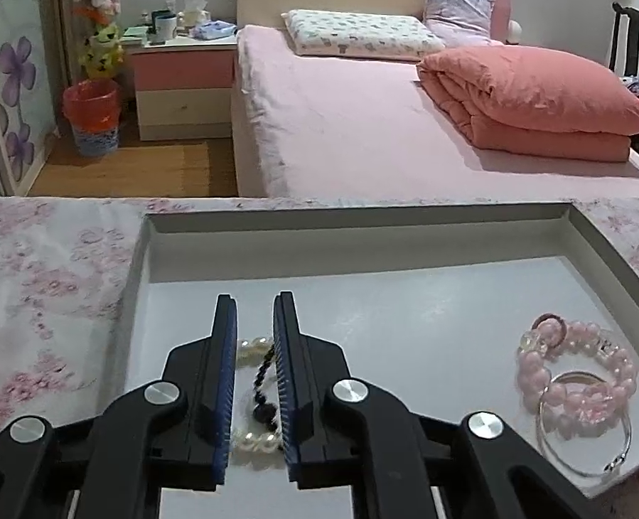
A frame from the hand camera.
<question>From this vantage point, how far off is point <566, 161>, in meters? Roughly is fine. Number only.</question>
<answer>1.19</answer>
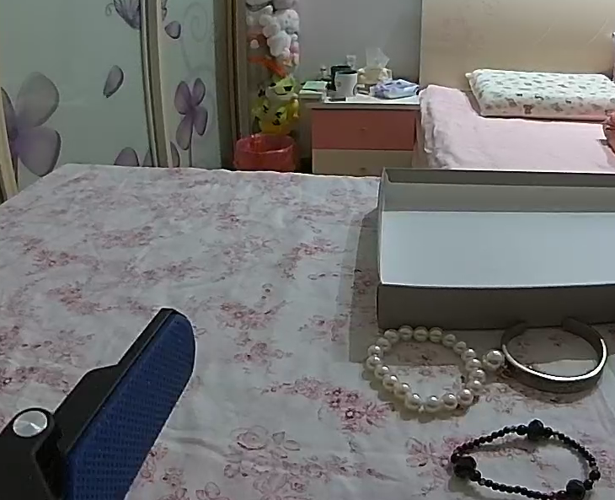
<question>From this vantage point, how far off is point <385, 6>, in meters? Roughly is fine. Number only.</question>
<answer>2.16</answer>
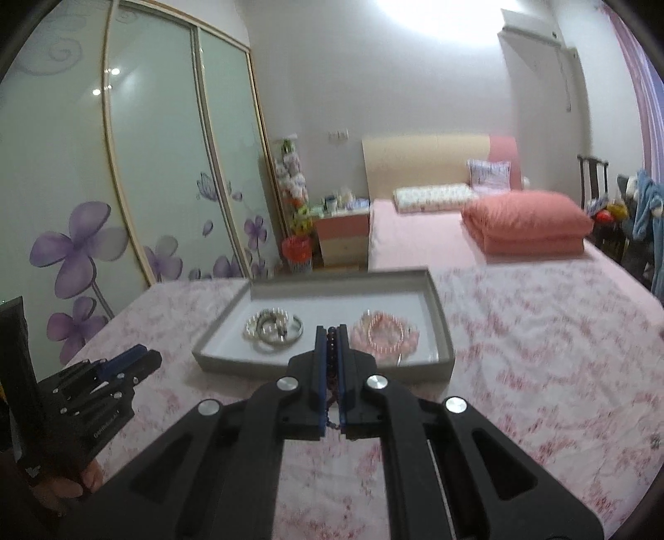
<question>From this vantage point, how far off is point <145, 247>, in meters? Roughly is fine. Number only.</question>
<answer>0.95</answer>
